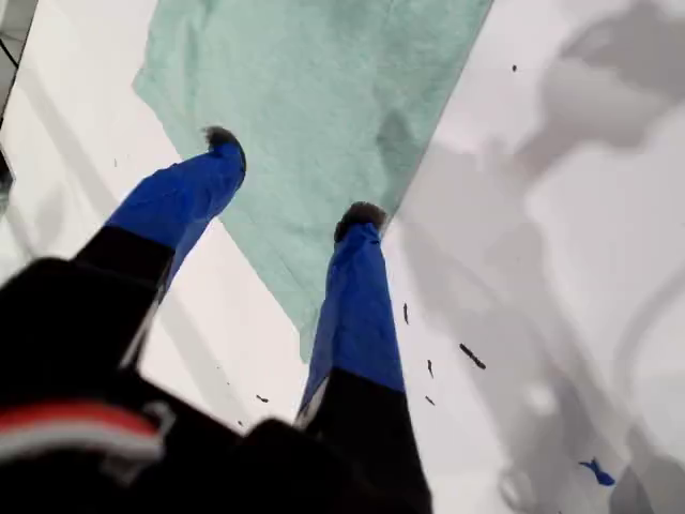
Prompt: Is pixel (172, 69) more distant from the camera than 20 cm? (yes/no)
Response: yes

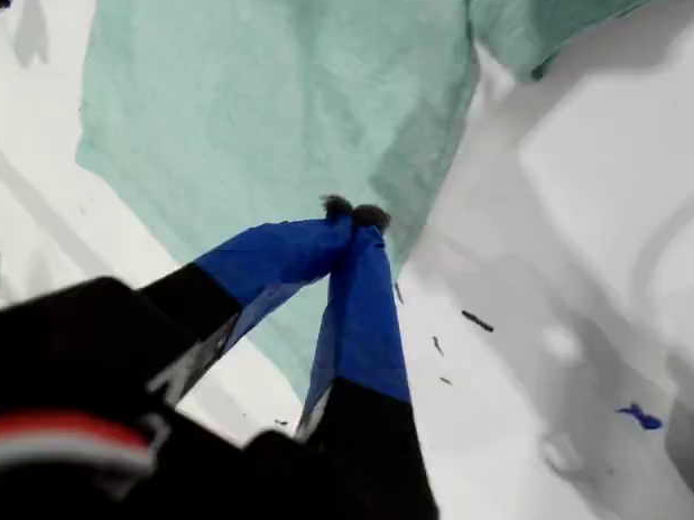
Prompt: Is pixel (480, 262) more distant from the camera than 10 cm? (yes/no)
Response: yes

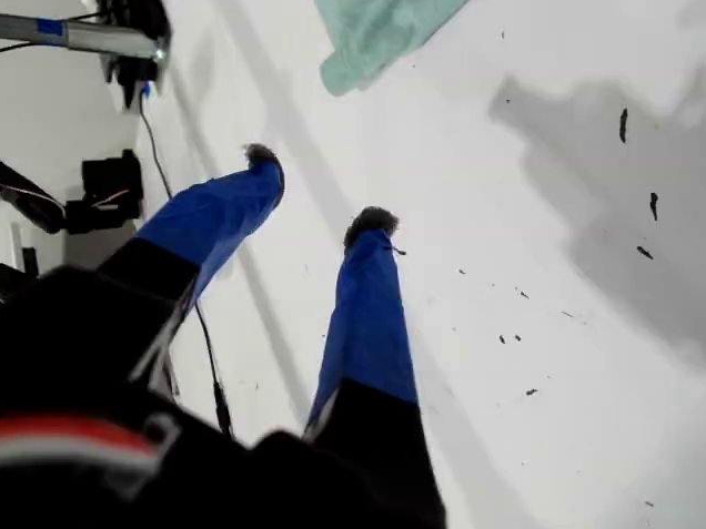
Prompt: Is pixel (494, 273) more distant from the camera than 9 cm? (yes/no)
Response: yes

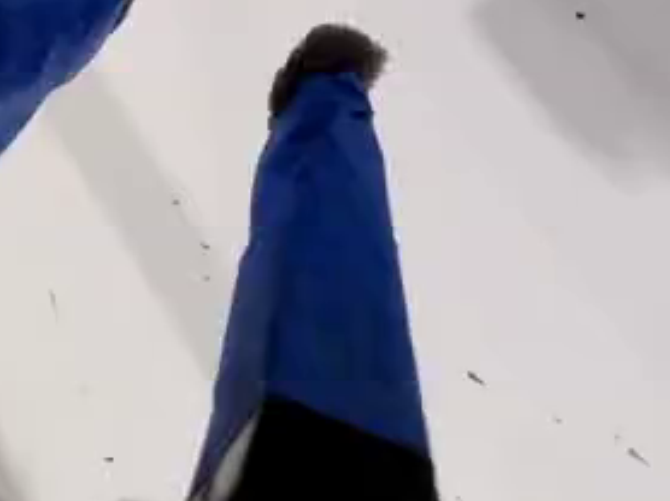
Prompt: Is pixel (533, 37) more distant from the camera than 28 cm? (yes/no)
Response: no

